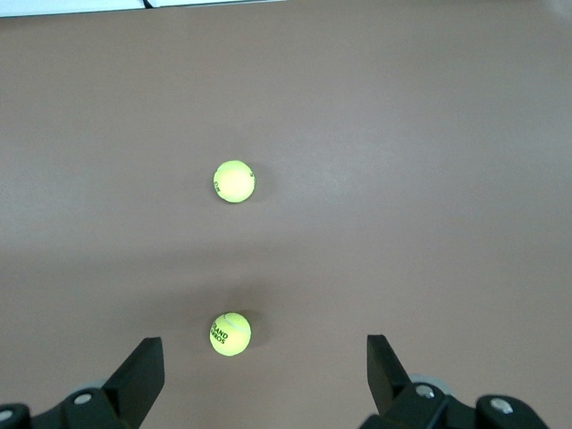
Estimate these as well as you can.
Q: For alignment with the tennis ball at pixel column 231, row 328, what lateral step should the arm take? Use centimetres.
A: Around 7.7 cm to the left.
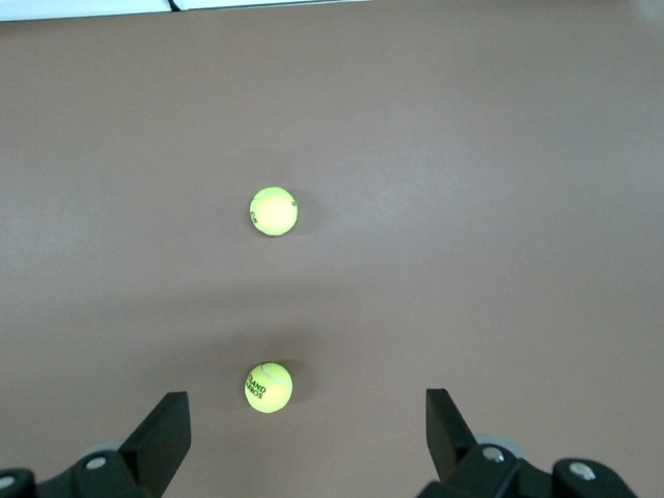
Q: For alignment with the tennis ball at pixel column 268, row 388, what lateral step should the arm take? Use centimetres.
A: Around 7.7 cm to the left.
